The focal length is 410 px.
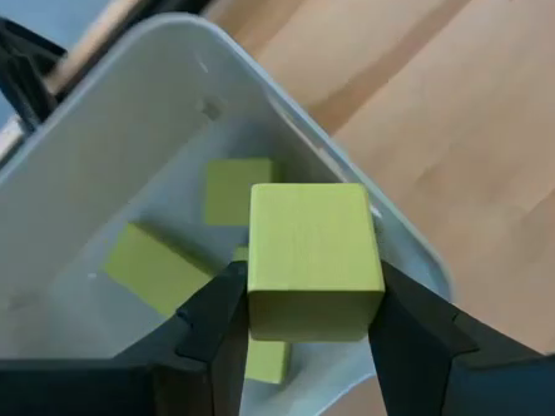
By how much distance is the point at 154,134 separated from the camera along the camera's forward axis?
18.7 cm

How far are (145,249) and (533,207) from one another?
0.593 feet

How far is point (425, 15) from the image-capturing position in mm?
192

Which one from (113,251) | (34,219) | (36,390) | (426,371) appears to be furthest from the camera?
(113,251)

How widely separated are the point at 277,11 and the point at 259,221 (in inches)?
5.88

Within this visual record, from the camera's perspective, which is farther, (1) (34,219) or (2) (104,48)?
(2) (104,48)

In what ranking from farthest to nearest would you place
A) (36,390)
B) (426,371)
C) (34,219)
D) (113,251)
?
(113,251), (34,219), (426,371), (36,390)

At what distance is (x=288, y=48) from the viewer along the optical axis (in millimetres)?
202

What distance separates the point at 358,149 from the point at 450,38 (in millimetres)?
66

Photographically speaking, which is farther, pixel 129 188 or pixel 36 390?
pixel 129 188

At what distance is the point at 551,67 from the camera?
0.18 meters

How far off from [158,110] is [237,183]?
1.82 inches

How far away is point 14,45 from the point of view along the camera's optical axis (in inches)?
7.59

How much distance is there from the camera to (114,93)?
5.92 inches

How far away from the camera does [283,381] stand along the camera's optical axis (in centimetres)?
19.0

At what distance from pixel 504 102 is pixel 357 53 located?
0.231 ft

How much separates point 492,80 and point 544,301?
10.1cm

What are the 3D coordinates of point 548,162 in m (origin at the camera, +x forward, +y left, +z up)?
(0.180, -0.120, 0.020)

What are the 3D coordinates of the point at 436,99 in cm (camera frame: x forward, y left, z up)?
(18.9, -7.4, 5.0)

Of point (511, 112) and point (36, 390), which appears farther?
point (511, 112)

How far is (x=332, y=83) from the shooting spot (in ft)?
0.65

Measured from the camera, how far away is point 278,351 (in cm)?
17.5

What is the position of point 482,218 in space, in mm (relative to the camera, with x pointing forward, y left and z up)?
(184, -93, -5)
